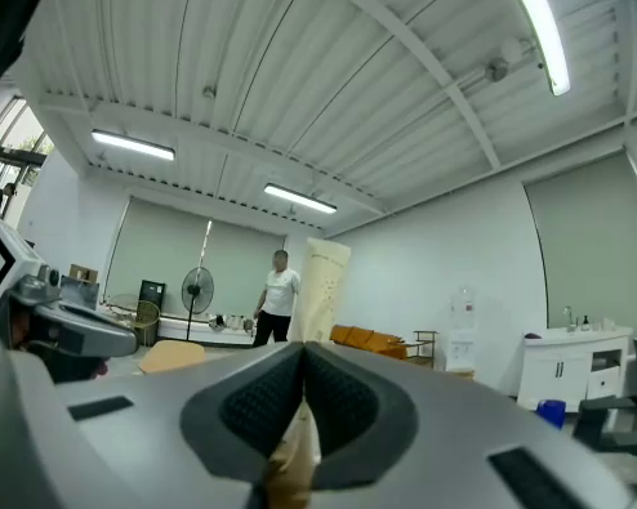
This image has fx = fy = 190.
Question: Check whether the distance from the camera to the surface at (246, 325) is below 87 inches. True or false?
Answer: false

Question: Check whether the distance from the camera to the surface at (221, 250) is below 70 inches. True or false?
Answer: false

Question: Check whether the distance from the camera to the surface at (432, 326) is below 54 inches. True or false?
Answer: false

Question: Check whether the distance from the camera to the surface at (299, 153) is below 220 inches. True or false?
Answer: true

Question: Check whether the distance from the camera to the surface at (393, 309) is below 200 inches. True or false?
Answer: true

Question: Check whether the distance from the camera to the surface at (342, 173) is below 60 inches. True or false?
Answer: false

